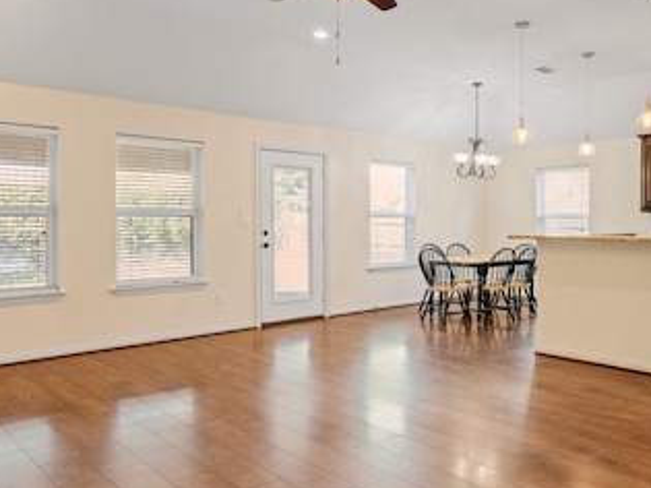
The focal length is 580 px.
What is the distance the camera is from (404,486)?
101 inches

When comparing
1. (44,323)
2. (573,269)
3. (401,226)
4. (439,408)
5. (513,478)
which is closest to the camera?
(513,478)

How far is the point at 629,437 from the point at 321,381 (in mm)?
2163

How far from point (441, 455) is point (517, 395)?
1.13 m

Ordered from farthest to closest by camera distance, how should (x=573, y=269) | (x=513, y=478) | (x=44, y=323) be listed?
(x=44, y=323) > (x=573, y=269) > (x=513, y=478)

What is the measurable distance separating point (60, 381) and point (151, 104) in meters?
2.67

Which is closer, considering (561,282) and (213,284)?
(561,282)

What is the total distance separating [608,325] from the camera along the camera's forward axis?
432 cm

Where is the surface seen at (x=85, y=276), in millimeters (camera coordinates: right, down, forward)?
(-2092, 279, 5626)

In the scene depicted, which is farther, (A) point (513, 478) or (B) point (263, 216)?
(B) point (263, 216)

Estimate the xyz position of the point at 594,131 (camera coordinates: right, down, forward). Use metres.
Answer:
(3.61, -1.51, 7.29)

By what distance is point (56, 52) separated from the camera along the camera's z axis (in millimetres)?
5042

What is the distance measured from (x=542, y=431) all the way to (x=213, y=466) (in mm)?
1723

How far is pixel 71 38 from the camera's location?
4920mm

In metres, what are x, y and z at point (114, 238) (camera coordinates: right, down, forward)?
(-1.90, -0.06, 5.77)

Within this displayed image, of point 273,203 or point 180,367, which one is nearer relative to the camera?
point 180,367

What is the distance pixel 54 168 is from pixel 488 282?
16.1 feet

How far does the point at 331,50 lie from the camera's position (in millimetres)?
5701

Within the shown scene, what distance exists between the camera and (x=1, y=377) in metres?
4.91

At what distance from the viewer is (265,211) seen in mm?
6706

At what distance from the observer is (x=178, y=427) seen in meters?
3.52

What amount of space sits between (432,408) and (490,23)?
10.3 feet

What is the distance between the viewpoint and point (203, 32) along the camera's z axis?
5200 millimetres
